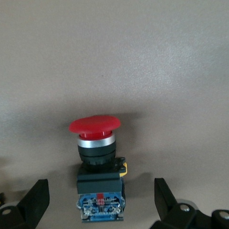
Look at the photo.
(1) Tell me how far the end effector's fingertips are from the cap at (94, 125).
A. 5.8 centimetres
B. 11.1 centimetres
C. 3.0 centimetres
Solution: A. 5.8 centimetres
